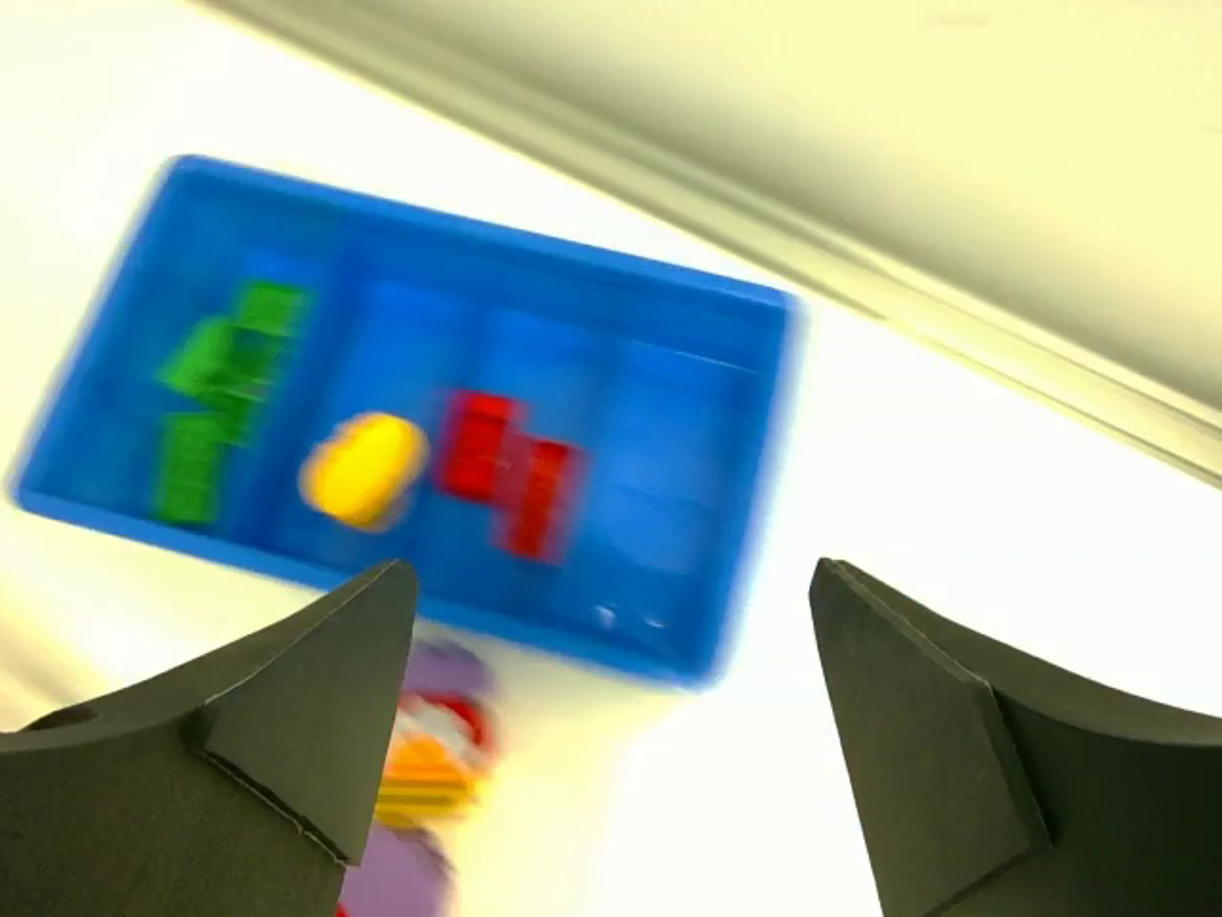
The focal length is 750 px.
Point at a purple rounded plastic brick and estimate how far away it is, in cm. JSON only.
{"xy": [440, 667], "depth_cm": 37.9}
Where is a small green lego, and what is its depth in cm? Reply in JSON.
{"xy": [188, 488], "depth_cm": 42.2}
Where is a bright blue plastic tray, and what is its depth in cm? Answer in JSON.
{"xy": [638, 362], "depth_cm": 45.1}
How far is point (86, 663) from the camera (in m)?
0.408
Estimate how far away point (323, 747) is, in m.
0.103
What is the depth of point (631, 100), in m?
0.485
